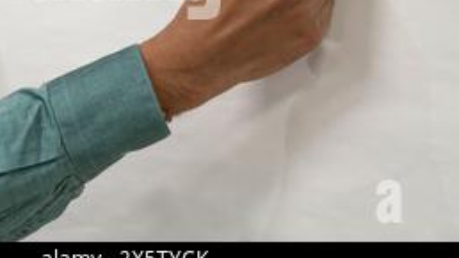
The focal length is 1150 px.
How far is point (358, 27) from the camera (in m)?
0.730
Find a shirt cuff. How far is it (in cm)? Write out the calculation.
Location: (105, 111)
Edge pixels: (77, 169), (137, 47)
Span in pixels = sqrt((137 - 77)**2 + (169 - 47)**2) = 136 px
Real span ~ 8.0 cm
Distance from the camera = focal length * real span / span in pixels = 1150 * 8.0 / 136 = 67.6 cm
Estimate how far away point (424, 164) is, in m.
0.710
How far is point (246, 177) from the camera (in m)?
0.768
